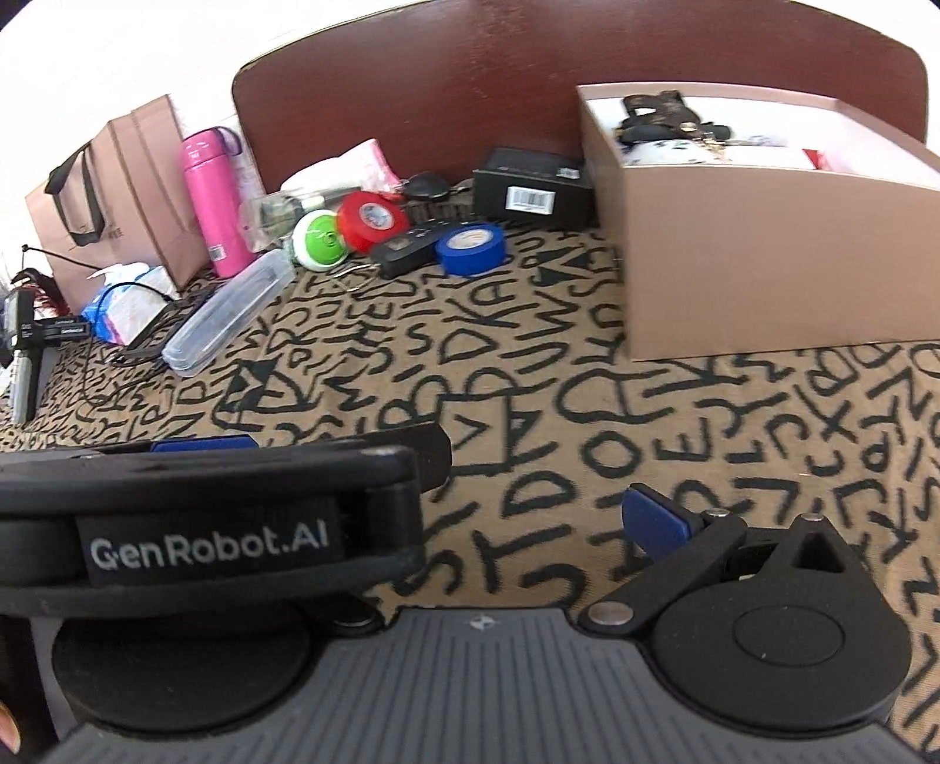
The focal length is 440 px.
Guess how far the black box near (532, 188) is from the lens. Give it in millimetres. 346 mm
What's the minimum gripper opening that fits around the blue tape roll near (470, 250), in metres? 0.058 m
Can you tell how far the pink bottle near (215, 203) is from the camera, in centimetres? 44.1 cm
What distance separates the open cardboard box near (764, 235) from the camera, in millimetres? 174 mm
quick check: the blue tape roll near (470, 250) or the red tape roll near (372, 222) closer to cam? The blue tape roll
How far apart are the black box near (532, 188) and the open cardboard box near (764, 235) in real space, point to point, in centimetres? 21.7 cm
